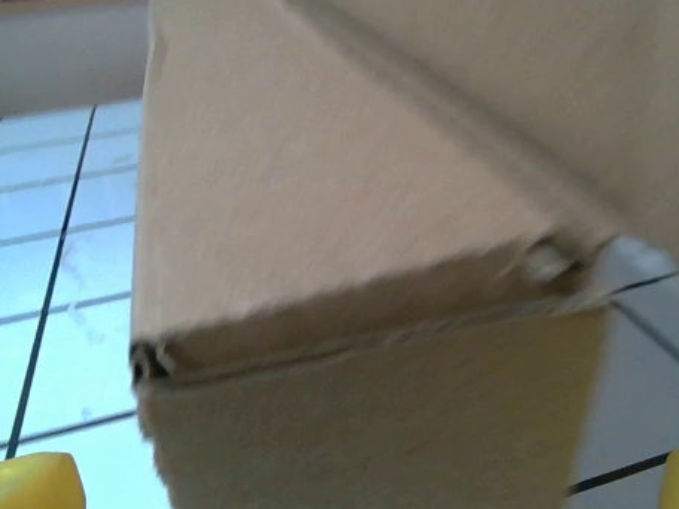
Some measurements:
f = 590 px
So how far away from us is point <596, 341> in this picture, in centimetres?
6.5

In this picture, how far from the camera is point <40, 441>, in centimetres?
25.8

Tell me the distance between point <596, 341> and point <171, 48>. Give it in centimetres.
13.8

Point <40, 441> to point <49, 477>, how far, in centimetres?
19.9

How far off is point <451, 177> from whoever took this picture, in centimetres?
7.6

